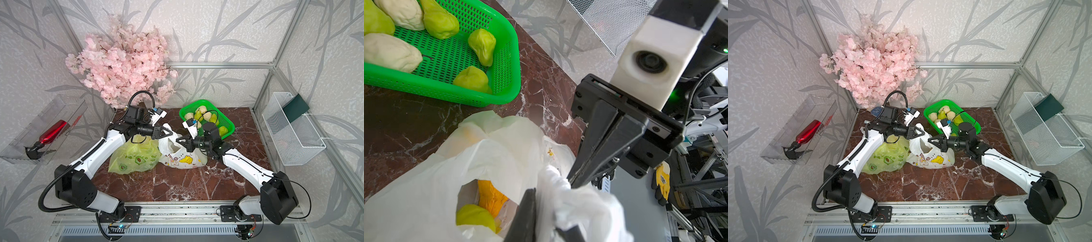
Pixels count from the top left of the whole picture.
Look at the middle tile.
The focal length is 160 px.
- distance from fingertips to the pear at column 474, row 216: 20.8 cm
